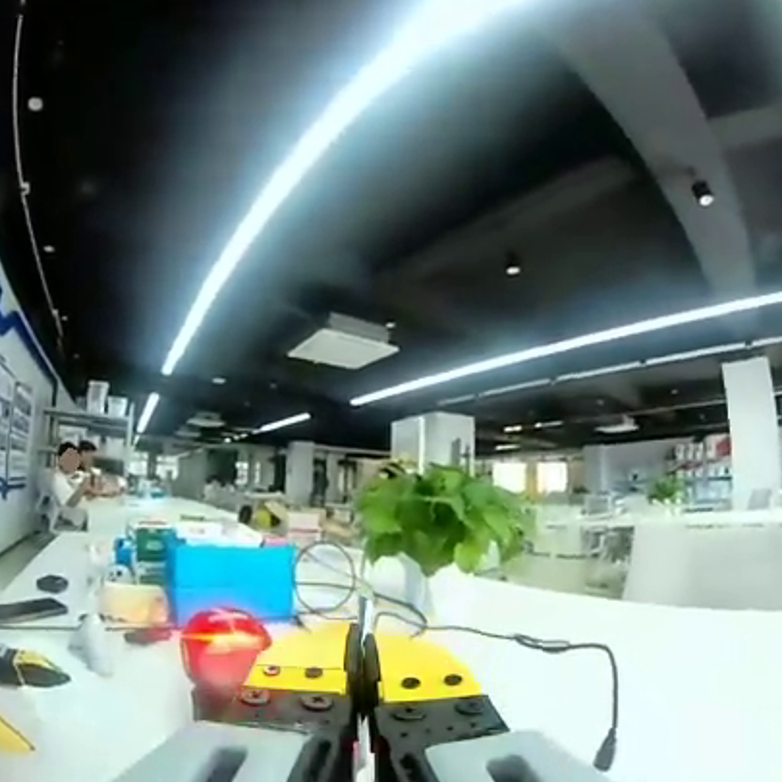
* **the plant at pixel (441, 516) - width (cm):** 18.7
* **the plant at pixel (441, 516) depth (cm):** 73.7
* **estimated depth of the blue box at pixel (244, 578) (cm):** 64.8
